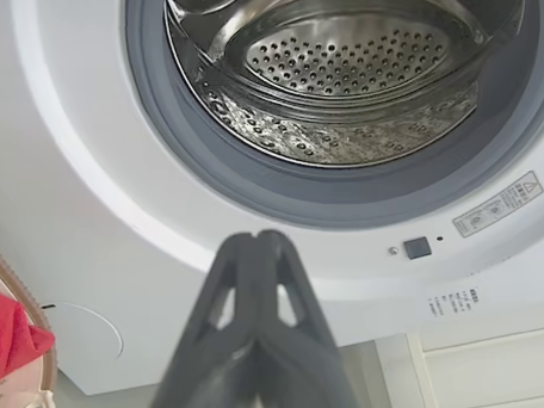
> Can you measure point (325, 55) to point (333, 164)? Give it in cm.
33.9
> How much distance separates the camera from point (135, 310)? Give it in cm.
62.5
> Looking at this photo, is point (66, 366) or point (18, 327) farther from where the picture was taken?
point (66, 366)
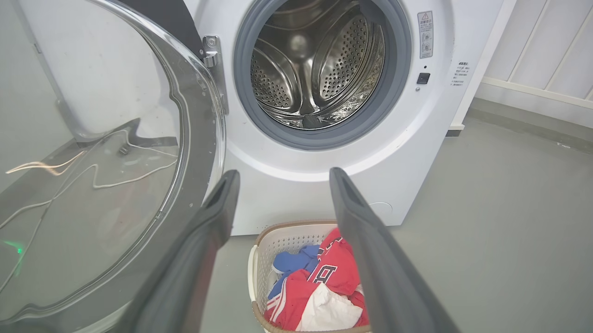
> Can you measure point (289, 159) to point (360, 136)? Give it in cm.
17.1
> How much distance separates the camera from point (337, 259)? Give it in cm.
48.6
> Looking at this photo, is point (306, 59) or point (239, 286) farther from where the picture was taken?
point (306, 59)
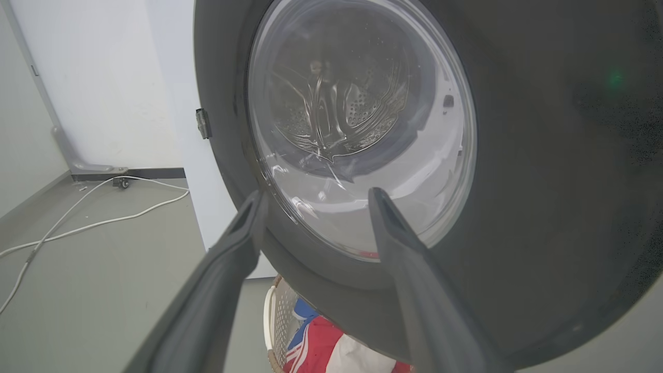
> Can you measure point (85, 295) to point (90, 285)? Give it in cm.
3.0
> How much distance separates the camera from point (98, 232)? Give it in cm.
81.1
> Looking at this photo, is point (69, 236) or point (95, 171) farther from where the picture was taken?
point (95, 171)
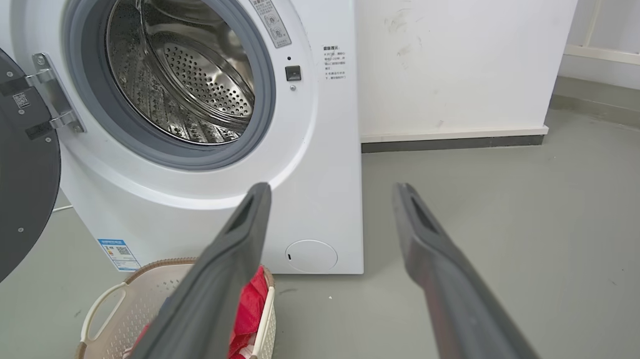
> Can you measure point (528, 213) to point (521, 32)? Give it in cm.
54.3
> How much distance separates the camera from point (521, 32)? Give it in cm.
89.9
